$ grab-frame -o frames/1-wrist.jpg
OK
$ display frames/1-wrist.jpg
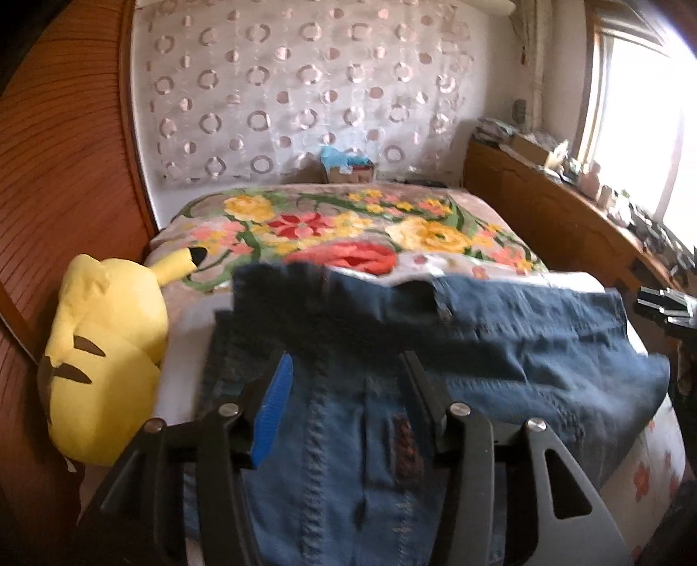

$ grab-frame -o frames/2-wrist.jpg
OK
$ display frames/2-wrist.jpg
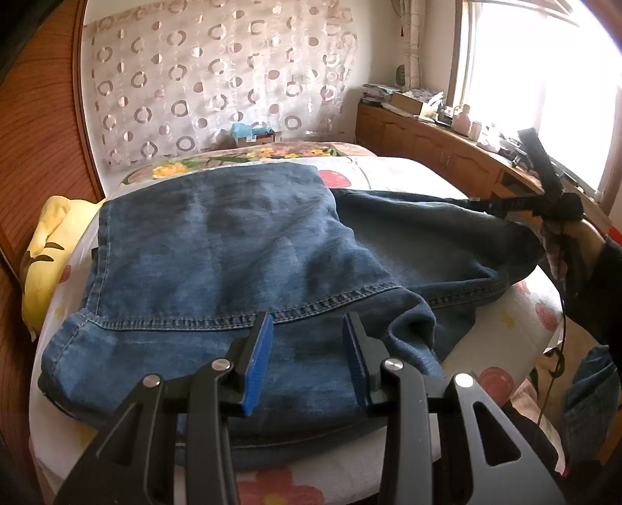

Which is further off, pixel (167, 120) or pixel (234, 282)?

pixel (167, 120)

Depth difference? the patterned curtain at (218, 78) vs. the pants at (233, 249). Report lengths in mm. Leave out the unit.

1170

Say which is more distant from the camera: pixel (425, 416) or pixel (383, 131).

pixel (383, 131)

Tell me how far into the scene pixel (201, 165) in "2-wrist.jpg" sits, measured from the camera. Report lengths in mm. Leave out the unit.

1086

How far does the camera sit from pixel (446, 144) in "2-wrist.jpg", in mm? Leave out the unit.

1219

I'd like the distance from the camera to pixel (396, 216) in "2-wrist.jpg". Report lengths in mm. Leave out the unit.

261

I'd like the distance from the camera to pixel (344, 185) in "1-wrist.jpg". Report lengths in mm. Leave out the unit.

1194

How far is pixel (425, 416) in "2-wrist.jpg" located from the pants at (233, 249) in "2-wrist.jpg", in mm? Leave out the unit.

185

